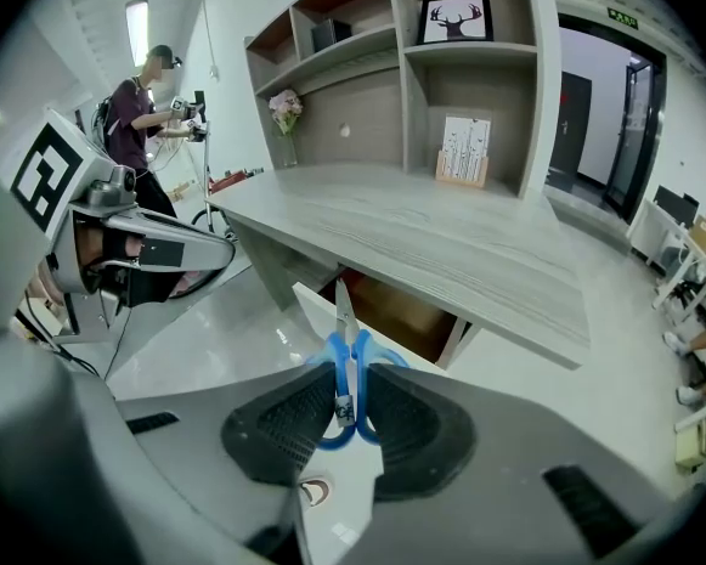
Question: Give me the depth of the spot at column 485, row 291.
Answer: 0.130 m.

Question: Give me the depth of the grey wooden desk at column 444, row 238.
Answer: 0.186 m.

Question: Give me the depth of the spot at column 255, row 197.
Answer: 0.404 m.

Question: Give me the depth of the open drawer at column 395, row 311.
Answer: 0.284 m.

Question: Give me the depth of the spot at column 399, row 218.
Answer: 0.229 m.

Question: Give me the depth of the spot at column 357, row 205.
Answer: 0.272 m.

